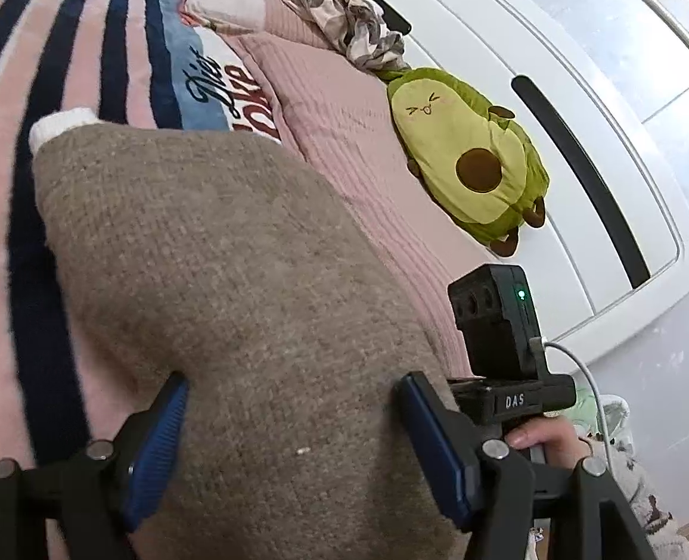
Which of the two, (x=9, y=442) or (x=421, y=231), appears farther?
(x=421, y=231)

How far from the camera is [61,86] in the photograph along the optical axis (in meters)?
0.204

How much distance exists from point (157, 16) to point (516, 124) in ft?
2.106

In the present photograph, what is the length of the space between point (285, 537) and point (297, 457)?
1.02 inches

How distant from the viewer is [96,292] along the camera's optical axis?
109 mm

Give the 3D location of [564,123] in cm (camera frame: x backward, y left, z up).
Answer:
(-64.4, -49.4, 33.7)

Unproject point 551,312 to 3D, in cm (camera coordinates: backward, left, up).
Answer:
(-66.5, -42.8, -6.5)

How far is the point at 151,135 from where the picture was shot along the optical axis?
13.4 cm

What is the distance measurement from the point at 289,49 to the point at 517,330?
0.547m

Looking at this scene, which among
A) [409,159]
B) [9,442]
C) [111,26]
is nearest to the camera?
[9,442]

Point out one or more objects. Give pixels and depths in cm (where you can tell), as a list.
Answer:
- white headboard [508, 57]: 68.6 cm
- white hem [64, 123]
- avocado plush toy [468, 158]: 58.9 cm
- pink ribbed cover [348, 165]: 44.7 cm

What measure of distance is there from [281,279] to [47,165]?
114 millimetres

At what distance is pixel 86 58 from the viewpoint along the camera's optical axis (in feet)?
0.785

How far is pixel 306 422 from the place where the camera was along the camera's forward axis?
0.103 metres

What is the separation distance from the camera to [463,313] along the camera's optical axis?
28.1cm

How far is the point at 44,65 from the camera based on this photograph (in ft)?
0.639

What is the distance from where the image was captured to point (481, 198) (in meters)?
0.588

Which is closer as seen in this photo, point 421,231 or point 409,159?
point 421,231
